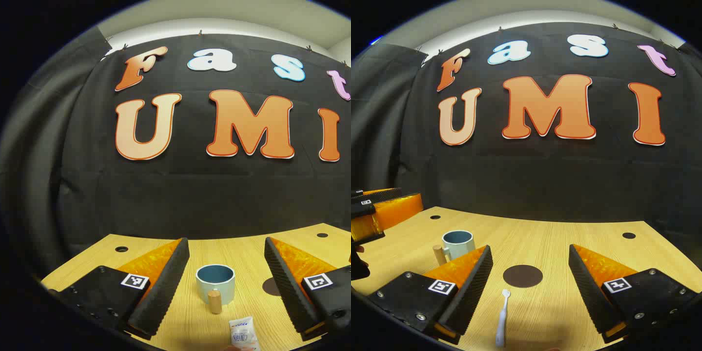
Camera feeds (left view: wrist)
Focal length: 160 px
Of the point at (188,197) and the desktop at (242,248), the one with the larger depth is the point at (188,197).
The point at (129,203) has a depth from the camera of 77 centimeters.
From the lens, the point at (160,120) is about 71 centimeters away.
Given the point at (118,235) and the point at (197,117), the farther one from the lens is the point at (118,235).
